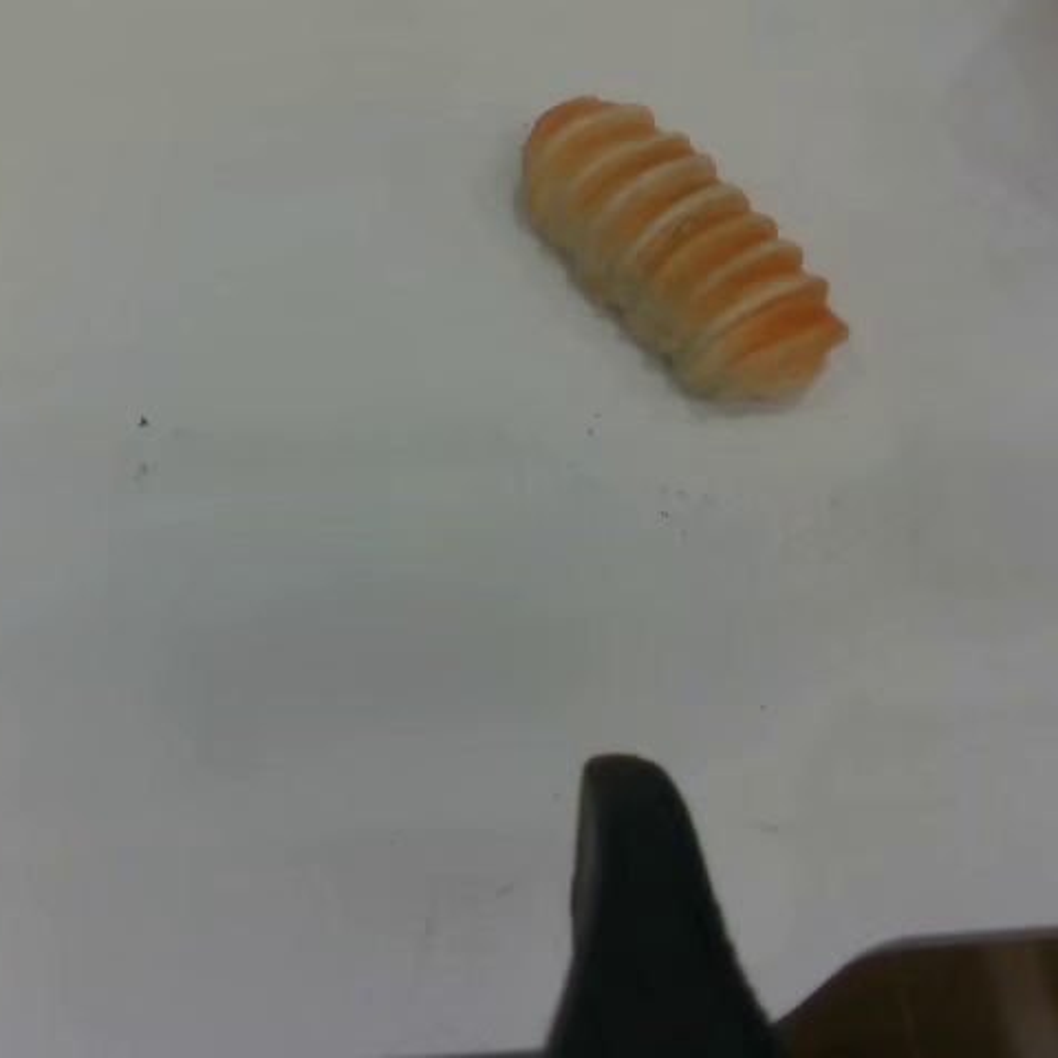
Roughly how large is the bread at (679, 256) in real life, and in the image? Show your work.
True size: about 14.7 cm
Endpoints: (541, 117), (807, 384)
Apparent size = sqrt((807 - 541)^2 + (384 - 117)^2) = 377 px
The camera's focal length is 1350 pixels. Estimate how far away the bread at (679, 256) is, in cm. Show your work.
Distance = focal length * true size / apparent size = 1350 * 14.7 / 377 = 52.6 cm
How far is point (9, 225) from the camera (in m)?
0.547
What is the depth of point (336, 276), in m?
0.531
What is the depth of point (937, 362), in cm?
50.4
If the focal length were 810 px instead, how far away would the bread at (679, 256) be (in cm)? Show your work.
Distance = focal length * true size / apparent size = 810 * 14.7 / 377 = 31.6 cm
